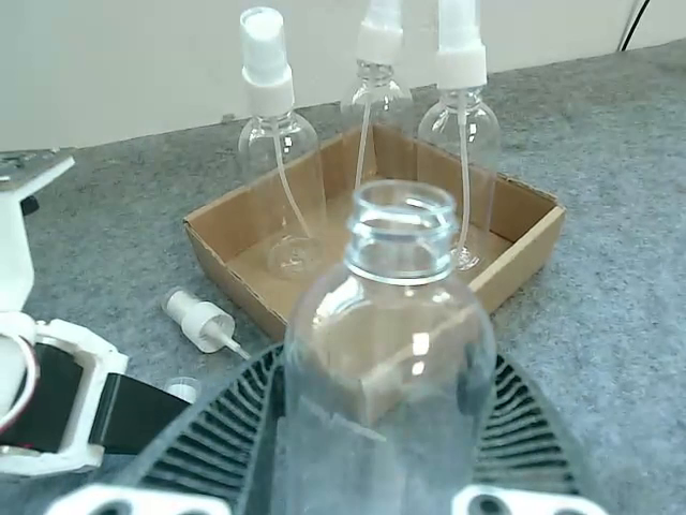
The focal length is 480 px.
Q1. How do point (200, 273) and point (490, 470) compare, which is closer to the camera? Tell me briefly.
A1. The closer one is point (490, 470).

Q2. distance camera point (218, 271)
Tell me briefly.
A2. That's 26.6 cm.

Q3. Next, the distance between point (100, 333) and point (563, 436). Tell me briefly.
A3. Estimated: 25.6 cm.

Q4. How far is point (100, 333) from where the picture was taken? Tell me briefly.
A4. Close to 27.0 cm.

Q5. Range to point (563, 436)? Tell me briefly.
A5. The camera is 8.9 cm from point (563, 436).

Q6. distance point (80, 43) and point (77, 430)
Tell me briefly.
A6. Estimated: 32.7 cm.

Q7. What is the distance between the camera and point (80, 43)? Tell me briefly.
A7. Approximately 37.0 cm.

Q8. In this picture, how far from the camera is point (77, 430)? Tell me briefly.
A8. Roughly 15.9 cm.

